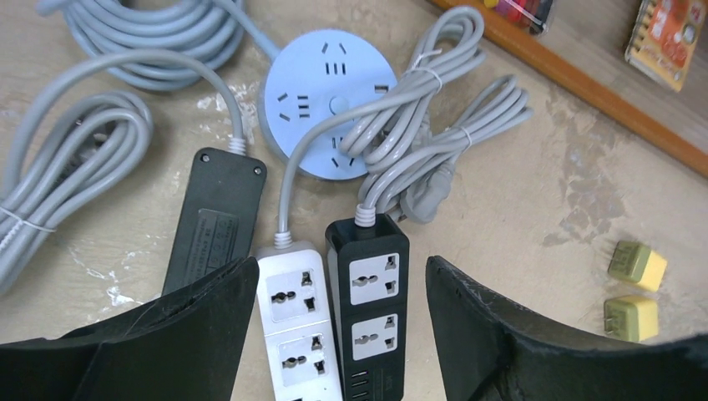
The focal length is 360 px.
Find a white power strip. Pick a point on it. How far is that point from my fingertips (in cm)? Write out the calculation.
Where the fingertips would meet: at (340, 264), depth ≈ 14.8 cm
White power strip: at (293, 304), depth ≈ 25.5 cm
Forward = object depth − fingertip depth = 25.5 − 14.8 = 10.7 cm
Right of the fingertips ≈ -3.9 cm
Down from the fingertips ≈ 4.6 cm
Straight-line distance = √(forward² + right² + down²) = √(10.7² + (-3.9)² + 4.6²) = 12.3 cm
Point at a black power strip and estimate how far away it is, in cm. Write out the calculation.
Location: (227, 175)
Opposite edges: (179, 219), (252, 236)
Size in the image = √((252 − 179)² + (236 − 219)²) = 75 px
Physical size ≈ 4.8 cm
Depth = focal length × physical size / size in the image = 360 × 4.8 / 75 = 23.0 cm
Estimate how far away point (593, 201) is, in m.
0.378
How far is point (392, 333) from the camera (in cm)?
25.7
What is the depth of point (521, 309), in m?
0.090
